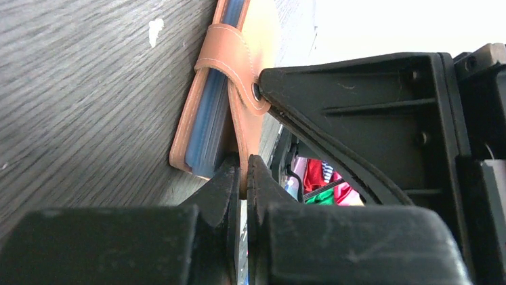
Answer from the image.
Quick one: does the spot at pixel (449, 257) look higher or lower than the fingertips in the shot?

lower

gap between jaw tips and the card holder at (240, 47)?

55 mm

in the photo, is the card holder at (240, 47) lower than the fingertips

no

